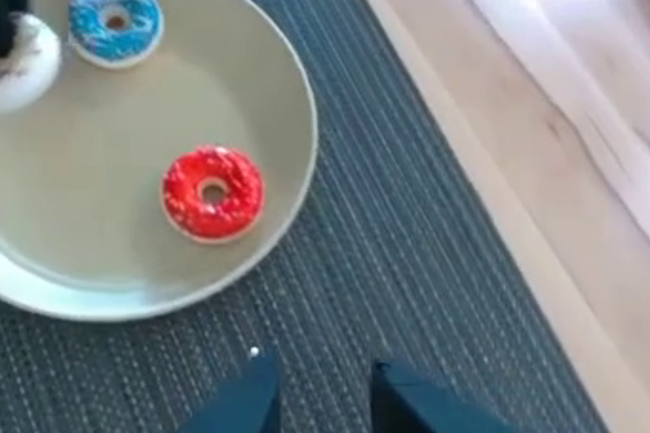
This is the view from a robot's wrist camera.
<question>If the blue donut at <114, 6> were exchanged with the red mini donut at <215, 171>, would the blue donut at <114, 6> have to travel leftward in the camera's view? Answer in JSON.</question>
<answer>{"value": "no"}</answer>
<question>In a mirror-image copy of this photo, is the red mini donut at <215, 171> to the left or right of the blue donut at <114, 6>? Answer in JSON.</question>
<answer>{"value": "left"}</answer>
